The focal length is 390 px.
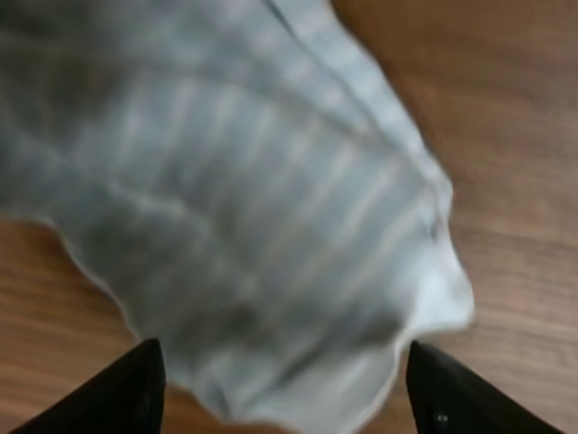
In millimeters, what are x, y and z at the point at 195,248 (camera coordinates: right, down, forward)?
(-32, 11, 135)

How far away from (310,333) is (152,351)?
0.066 metres

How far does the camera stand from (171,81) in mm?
115

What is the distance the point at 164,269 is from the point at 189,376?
47mm

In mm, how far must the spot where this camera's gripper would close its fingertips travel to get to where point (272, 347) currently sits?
52

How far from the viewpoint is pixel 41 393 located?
0.175 metres

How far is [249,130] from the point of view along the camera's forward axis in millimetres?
117

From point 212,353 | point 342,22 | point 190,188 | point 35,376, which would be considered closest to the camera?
point 342,22

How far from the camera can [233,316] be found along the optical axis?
142mm

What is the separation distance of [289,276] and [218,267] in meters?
0.025

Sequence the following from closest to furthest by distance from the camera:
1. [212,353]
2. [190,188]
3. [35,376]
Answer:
[190,188]
[212,353]
[35,376]

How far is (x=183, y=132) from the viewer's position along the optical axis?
0.394ft

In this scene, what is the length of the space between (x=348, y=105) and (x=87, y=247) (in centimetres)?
10.3

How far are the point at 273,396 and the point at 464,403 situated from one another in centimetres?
9.9

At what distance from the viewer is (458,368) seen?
7.6 centimetres

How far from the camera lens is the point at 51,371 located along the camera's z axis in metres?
0.169

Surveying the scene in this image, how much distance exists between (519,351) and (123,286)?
144mm

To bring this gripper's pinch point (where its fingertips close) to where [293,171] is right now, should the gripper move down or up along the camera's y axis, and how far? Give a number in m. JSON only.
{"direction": "up", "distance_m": 0.048}

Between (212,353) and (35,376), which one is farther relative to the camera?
(35,376)

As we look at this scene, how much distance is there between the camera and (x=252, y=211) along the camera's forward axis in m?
0.127

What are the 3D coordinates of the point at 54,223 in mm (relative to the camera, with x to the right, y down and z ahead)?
(-83, 2, 139)

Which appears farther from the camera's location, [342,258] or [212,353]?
[212,353]

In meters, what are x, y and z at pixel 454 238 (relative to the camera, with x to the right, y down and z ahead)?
(0.052, 0.007, 0.122)

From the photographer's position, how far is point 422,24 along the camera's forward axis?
10.1 cm

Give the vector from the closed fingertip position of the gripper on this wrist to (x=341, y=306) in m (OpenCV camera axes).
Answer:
(0.017, -0.004, 0.039)

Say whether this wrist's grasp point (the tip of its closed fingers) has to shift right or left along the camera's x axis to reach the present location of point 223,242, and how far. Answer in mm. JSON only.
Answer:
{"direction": "left", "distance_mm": 23}

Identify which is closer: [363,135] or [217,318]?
[363,135]
